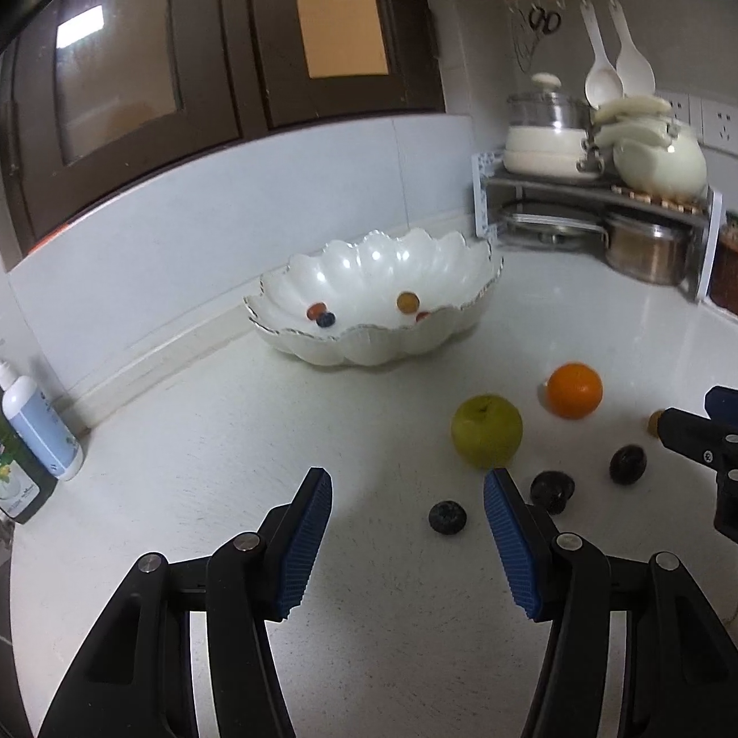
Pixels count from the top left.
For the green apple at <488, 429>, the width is 4.7 cm.
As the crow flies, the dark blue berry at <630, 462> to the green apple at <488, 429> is 10.0 cm.
